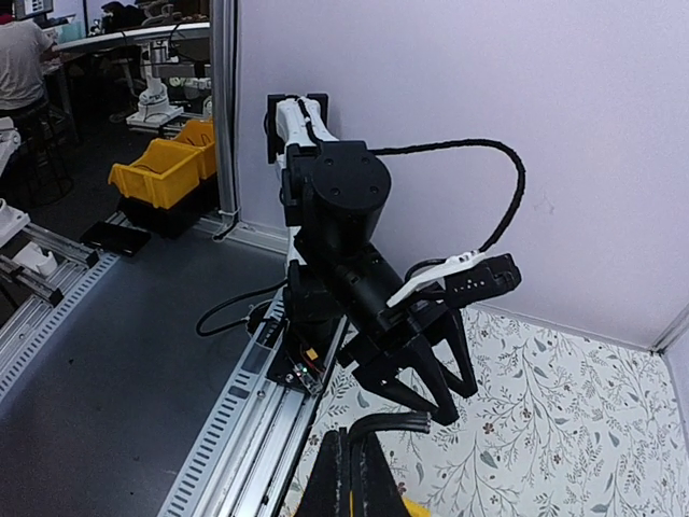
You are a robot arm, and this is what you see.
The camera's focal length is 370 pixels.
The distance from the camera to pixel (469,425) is 47.2cm.
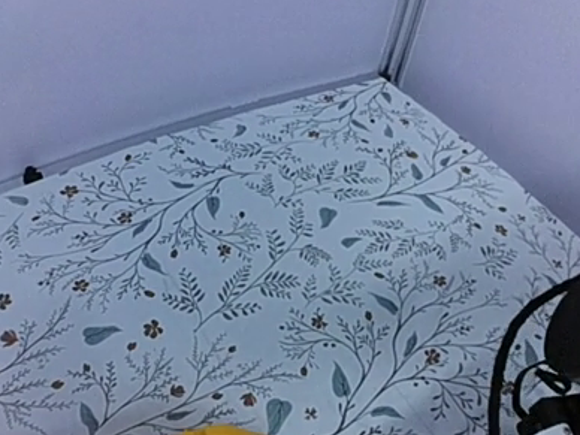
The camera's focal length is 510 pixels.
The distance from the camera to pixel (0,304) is 39.8cm.
